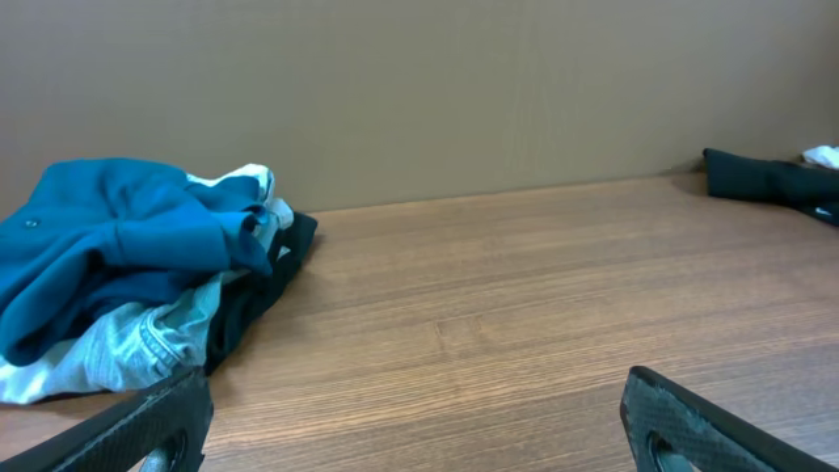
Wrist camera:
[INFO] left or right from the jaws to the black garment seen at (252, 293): left
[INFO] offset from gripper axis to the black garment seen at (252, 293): left 15.6 cm / down 14.9 cm
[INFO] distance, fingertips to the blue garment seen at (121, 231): 29.3 cm
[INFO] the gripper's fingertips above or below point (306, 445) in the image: above
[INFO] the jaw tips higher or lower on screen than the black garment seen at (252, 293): lower
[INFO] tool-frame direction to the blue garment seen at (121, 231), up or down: down
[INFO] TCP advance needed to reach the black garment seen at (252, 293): 26.2 cm
